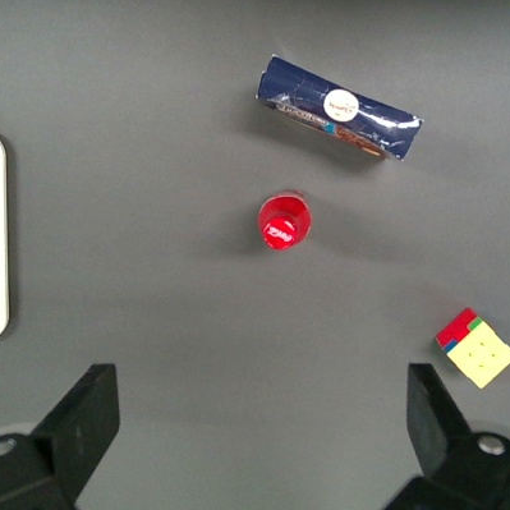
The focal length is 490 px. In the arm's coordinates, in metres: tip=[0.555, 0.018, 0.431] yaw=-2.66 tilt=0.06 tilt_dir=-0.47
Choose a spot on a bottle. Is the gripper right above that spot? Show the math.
Bottle: at (284, 219)
Where the gripper would land: (289, 243)
Offset right in the picture ≈ -0.005 m
Offset up in the picture ≈ 0.019 m
Picture right, in the arm's axes = (cos(yaw), sin(yaw)) = (cos(-2.66), sin(-2.66)) = (-0.886, -0.463)
Picture up, in the arm's axes = (-sin(yaw), cos(yaw)) = (0.463, -0.886)
Move = offset right × picture right + offset up × picture up = -0.005 × (-0.886, -0.463) + 0.019 × (0.463, -0.886) = (0.013, -0.015) m
New position = tip + move = (0.555, 0.018) + (0.013, -0.015) = (0.568, 0.003) m
Length of the move = √(0.013² + (-0.015)²) = 0.01985 m
Lined up (within 0.02 m)? 0.01985 < 0.02, so yes
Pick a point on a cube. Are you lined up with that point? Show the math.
Cube: at (468, 340)
Where the gripper would land: (289, 243)
Offset right in the picture ≈ 0.190 m
Offset up in the picture ≈ -0.131 m
Picture right, in the arm's axes = (cos(yaw), sin(yaw)) = (cos(-2.66), sin(-2.66)) = (-0.886, -0.463)
Picture up, in the arm's axes = (-sin(yaw), cos(yaw)) = (0.463, -0.886)
Move = offset right × picture right + offset up × picture up = 0.190 × (-0.886, -0.463) + (-0.131) × (0.463, -0.886) = (-0.229, 0.028) m
New position = tip + move = (0.555, 0.018) + (-0.229, 0.028) = (0.326, 0.046) m
Length of the move = √((-0.229)² + 0.028²) = 0.231 m
Lined up (within 0.02 m)? 0.231 ≥ 0.02, so no
